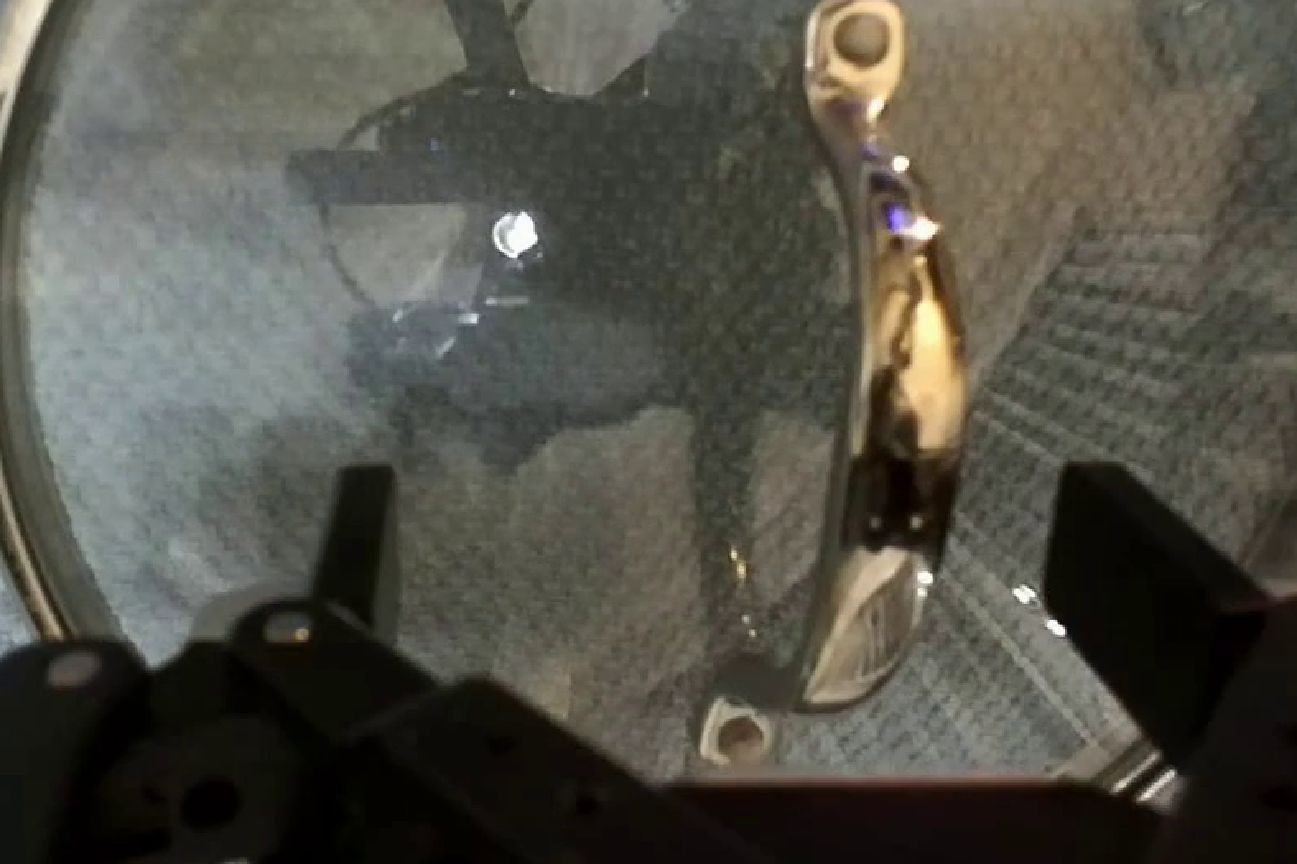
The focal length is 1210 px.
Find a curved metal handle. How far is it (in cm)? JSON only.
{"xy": [902, 432], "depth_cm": 14.3}
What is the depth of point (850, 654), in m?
0.155
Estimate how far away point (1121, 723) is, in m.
0.245
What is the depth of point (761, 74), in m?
0.197
